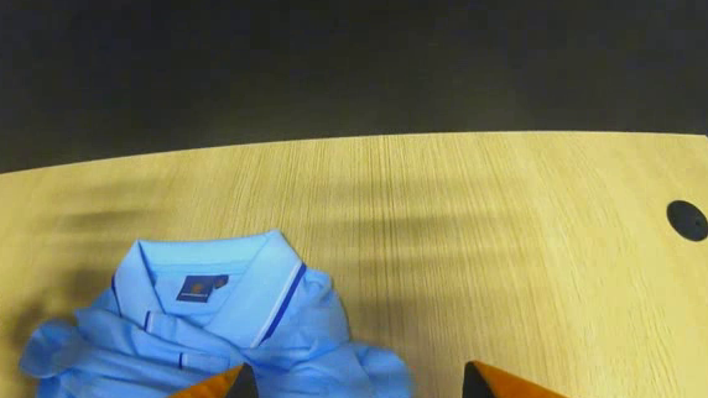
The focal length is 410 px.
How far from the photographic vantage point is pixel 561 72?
0.999ft

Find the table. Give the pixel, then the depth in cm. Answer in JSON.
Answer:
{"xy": [548, 247], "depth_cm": 29.5}

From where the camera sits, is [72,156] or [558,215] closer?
[558,215]

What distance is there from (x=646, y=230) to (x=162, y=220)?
0.459m

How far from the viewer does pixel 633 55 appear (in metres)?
0.271

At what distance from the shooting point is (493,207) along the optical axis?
13.11 inches

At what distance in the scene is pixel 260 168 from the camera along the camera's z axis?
0.394 m

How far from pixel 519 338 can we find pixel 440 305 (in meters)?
0.064

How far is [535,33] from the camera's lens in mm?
268

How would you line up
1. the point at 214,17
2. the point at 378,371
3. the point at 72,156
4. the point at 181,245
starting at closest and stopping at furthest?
the point at 378,371, the point at 214,17, the point at 181,245, the point at 72,156

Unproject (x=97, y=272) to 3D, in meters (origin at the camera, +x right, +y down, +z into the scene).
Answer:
(-0.243, 0.078, 0.312)

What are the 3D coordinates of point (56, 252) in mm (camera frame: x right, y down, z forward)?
(-316, 63, 330)

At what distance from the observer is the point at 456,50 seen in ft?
0.959

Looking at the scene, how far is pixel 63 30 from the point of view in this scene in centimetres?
24.1

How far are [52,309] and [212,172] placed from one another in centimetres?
23.3

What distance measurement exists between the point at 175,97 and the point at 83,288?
22.4cm

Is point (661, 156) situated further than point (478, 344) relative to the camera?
Yes

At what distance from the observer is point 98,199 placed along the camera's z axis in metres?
0.384
